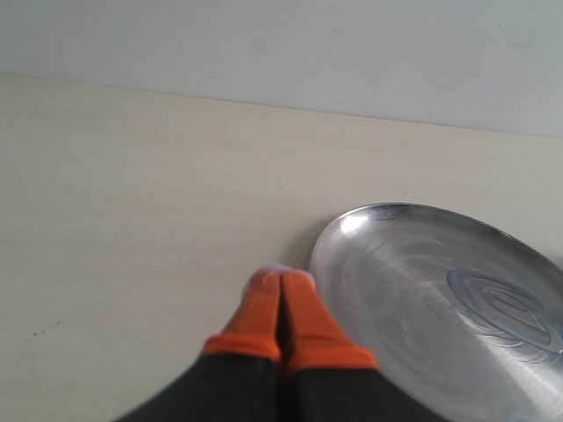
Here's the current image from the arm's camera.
1. Quick one: depth of the spot at [376, 49]?
About 24.7 inches
2. How much distance separates the camera from the spot at [242, 47]?
About 24.2 inches
3. In this picture, how far from the camera is the spot at [62, 404]?
About 10.1 inches
4. The spot at [54, 62] is how far from the camera?
About 24.2 inches
5. Say the depth of the spot at [17, 118].
About 20.6 inches
6. What's the camera's distance to the spot at [477, 76]?
About 26.0 inches
7. Checking: how far is the spot at [431, 76] from my camera right now?
About 25.8 inches
